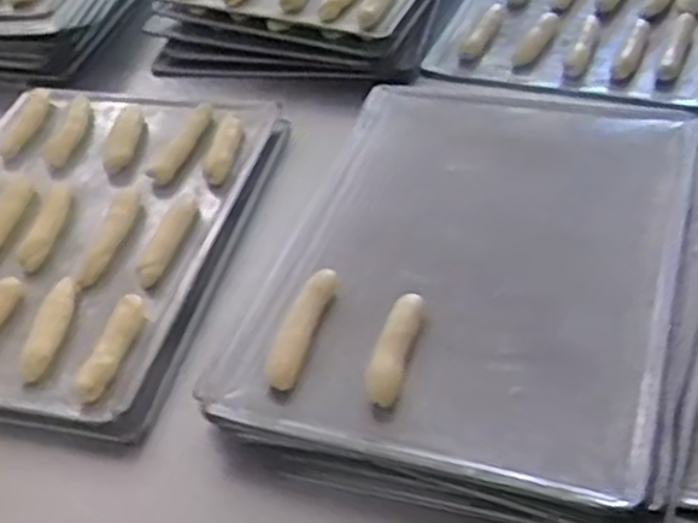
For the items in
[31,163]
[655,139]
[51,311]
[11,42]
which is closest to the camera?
[51,311]

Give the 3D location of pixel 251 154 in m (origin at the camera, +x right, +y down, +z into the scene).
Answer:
(-0.108, -0.118, 0.990)

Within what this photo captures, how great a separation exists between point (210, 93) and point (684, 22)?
587 mm

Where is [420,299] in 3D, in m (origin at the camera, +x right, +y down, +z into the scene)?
(0.059, 0.031, 0.736)

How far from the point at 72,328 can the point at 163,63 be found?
473 mm

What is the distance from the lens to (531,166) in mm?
863

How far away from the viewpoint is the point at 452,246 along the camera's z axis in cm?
79.3

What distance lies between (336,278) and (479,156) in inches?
8.32

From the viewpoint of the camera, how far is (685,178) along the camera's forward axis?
2.804 feet

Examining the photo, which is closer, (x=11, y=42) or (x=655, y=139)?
(x=655, y=139)

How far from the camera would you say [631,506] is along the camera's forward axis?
1.935 ft

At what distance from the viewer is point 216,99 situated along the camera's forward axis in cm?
110.5

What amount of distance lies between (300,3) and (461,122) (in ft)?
0.99

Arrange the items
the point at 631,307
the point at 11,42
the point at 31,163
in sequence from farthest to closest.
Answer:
the point at 11,42
the point at 31,163
the point at 631,307

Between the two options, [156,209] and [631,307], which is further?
[156,209]

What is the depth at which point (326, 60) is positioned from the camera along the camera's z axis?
1087 mm

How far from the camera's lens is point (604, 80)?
1.04m

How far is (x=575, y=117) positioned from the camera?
0.91 m

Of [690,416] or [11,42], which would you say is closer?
[690,416]

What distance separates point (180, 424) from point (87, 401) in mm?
85

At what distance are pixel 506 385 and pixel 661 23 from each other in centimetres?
61.9

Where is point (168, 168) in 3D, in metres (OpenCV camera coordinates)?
(-0.195, -0.101, 0.963)

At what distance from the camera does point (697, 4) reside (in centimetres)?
116.2
